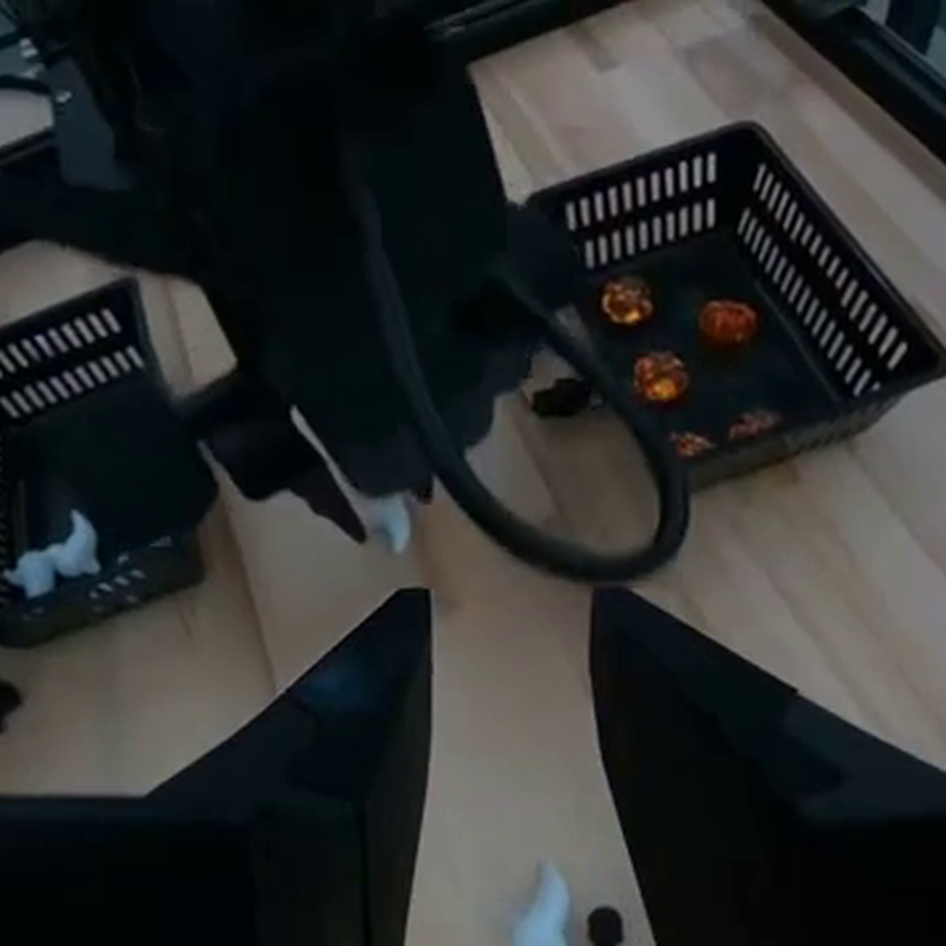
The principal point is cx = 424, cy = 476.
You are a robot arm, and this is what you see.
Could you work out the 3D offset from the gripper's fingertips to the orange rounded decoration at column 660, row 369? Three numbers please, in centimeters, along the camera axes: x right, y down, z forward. (9.2, -6.6, 27.0)
